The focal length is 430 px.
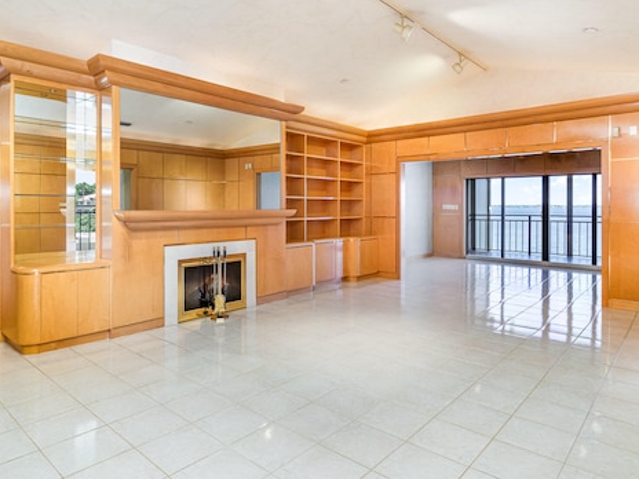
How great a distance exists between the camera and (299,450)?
8.12 feet

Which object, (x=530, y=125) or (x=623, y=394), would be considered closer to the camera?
(x=623, y=394)

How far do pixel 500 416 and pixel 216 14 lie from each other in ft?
14.0

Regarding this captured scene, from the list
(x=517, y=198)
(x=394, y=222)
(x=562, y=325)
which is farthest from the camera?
(x=517, y=198)

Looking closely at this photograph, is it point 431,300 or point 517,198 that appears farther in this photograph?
point 517,198

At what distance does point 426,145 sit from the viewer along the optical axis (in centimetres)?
779

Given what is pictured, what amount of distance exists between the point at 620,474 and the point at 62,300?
4.49m

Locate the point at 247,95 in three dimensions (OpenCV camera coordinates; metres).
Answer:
(-0.94, -1.87, 5.49)

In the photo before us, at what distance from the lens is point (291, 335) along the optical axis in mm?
4697

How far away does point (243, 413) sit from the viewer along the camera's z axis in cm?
290

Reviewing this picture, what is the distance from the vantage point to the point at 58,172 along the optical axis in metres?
4.56

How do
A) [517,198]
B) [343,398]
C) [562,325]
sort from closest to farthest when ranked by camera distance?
[343,398] < [562,325] < [517,198]

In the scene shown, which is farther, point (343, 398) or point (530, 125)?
point (530, 125)

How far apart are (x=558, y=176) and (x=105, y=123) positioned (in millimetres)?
9846

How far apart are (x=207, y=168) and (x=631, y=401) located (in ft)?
15.2

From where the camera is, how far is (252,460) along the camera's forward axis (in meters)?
2.37

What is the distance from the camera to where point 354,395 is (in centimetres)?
318

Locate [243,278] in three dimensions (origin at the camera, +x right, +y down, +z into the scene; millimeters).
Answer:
(-1043, 525, 5881)

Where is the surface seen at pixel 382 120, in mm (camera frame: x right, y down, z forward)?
(1208, -2314, 8272)

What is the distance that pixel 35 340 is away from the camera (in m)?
4.02

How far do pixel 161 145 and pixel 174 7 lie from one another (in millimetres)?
1480

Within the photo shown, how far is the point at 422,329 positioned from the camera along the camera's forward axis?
16.2 ft

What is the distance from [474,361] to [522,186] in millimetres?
8394
